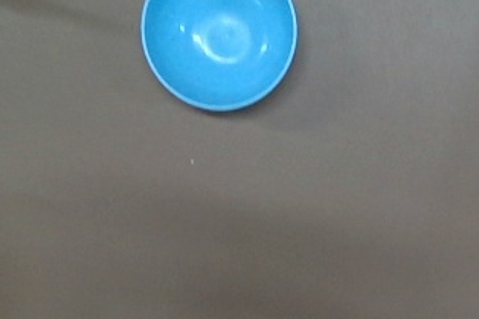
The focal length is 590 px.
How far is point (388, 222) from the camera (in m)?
0.586
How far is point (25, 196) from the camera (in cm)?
59.3
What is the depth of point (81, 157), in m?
0.584
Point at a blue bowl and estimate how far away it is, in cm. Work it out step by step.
Location: (218, 14)
Endpoints: (142, 29), (296, 29)
Size in the image = 296 - 142 = 154 px
Real size ~ 13.6 cm
Distance = focal length * real size / size in the image = 590 * 13.6 / 154 = 52.1 cm
